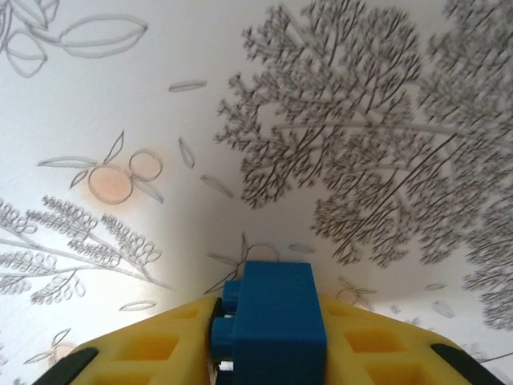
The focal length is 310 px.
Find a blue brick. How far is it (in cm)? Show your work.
Pixel: (272, 313)
Edge pixels: (233, 323), (323, 323)
Size in pixels = 323 − 233 = 90 px
Real size ≈ 2.0 cm
Distance from the camera = focal length × real size / size in pixels = 310 × 2.0 / 90 = 6.9 cm
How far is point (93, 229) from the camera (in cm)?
8.8
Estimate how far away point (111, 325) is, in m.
0.097
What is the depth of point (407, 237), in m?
0.093
